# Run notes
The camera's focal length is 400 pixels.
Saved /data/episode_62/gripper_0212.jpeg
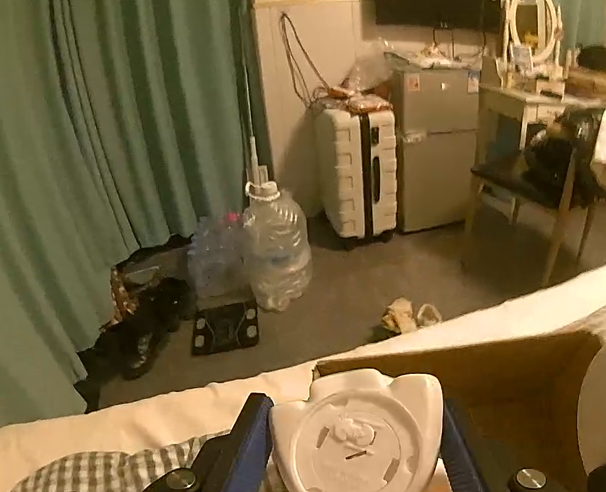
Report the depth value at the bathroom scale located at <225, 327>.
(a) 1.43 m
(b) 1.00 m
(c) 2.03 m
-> (a) 1.43 m
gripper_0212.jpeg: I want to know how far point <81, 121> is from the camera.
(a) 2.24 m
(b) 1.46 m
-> (b) 1.46 m
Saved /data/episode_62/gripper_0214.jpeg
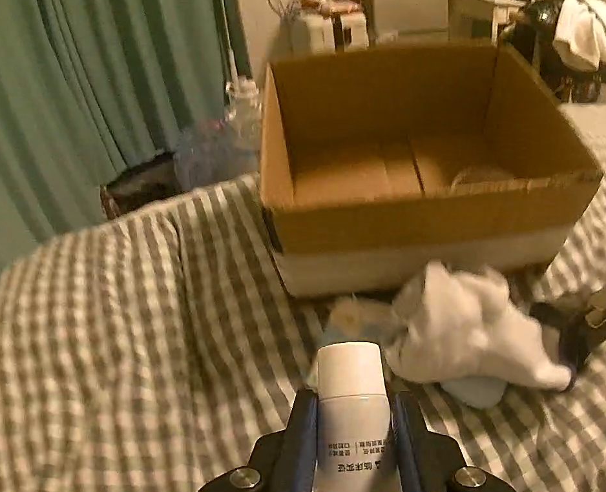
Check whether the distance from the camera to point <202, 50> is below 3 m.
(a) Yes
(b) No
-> (a) Yes
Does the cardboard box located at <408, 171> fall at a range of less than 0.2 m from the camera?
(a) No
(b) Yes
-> (a) No
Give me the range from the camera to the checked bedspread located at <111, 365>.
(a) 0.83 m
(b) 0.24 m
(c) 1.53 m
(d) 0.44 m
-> (b) 0.24 m
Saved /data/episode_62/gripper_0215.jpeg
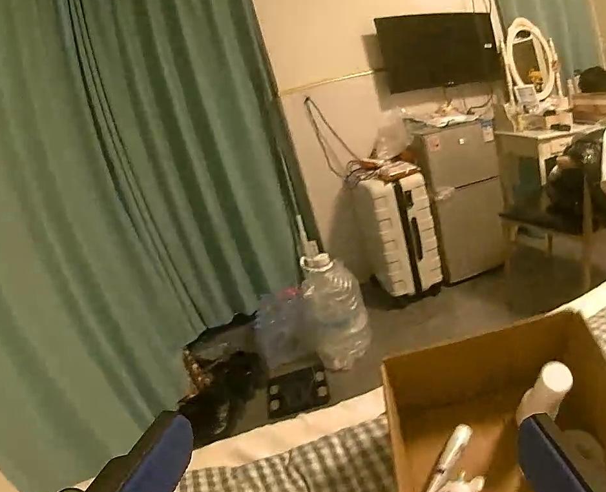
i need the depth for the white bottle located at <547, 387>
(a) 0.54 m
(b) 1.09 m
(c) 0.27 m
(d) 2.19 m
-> (c) 0.27 m
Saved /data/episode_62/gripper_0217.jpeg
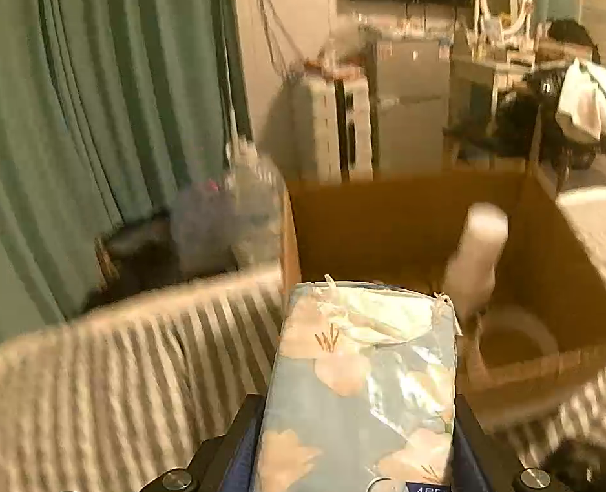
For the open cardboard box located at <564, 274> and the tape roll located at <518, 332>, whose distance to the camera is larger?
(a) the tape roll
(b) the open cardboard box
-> (a) the tape roll
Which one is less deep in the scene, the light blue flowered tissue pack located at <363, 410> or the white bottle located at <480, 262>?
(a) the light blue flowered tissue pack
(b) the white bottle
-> (a) the light blue flowered tissue pack
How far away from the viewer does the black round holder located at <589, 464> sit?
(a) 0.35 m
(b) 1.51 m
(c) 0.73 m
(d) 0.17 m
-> (d) 0.17 m
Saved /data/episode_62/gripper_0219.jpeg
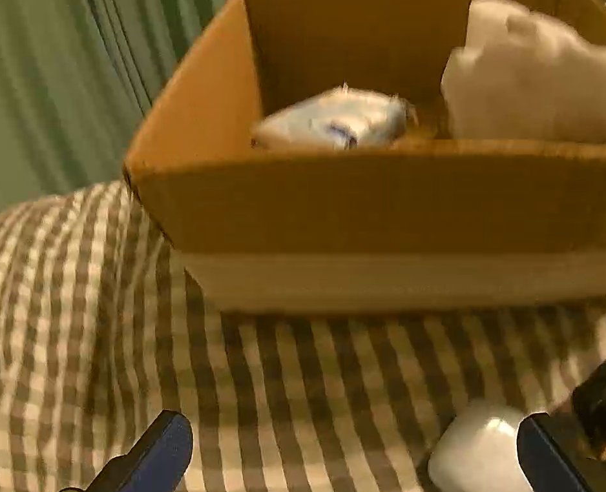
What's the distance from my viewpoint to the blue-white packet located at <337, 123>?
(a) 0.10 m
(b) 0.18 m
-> (b) 0.18 m
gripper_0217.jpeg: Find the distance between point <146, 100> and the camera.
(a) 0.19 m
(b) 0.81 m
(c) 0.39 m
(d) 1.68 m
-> (d) 1.68 m
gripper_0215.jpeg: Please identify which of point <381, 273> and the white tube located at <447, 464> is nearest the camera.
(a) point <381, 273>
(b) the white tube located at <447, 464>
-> (b) the white tube located at <447, 464>
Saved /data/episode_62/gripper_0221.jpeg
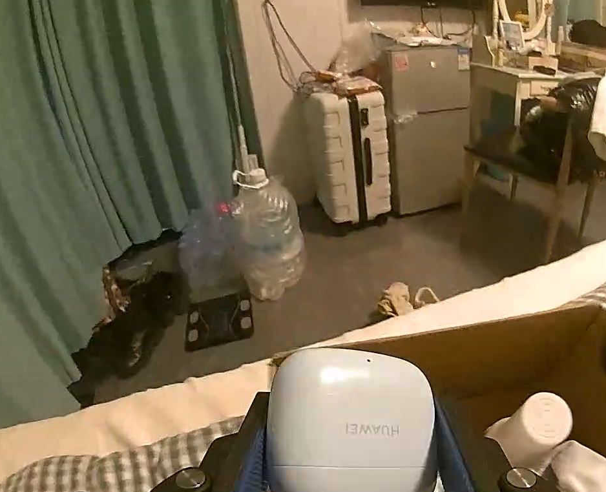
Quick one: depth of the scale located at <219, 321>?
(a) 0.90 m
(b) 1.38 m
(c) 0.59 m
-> (b) 1.38 m
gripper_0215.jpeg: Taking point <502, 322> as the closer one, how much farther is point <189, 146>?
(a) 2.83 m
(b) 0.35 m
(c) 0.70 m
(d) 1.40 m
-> (b) 0.35 m
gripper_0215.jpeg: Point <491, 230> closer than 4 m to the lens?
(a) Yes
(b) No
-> (a) Yes
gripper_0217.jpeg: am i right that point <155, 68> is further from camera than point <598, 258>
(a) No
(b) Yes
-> (b) Yes
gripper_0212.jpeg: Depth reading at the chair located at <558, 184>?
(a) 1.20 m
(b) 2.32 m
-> (a) 1.20 m
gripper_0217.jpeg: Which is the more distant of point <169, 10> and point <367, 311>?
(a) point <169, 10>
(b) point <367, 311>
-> (a) point <169, 10>
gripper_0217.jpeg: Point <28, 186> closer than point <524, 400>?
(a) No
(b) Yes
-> (a) No
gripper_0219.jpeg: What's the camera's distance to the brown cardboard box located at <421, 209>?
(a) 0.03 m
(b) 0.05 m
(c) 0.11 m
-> (c) 0.11 m
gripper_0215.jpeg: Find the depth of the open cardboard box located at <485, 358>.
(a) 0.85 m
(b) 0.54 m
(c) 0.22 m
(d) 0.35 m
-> (d) 0.35 m
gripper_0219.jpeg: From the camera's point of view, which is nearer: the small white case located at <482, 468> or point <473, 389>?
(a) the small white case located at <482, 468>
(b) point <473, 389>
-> (a) the small white case located at <482, 468>
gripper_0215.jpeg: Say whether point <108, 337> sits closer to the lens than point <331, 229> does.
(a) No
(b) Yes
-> (b) Yes
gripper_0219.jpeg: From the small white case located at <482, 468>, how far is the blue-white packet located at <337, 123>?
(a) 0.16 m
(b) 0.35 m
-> (a) 0.16 m
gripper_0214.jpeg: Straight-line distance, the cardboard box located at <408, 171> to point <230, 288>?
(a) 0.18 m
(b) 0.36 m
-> (a) 0.18 m
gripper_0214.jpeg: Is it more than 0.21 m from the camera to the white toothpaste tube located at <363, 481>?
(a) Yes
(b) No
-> (b) No
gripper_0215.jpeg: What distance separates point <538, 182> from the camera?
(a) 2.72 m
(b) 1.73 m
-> (b) 1.73 m
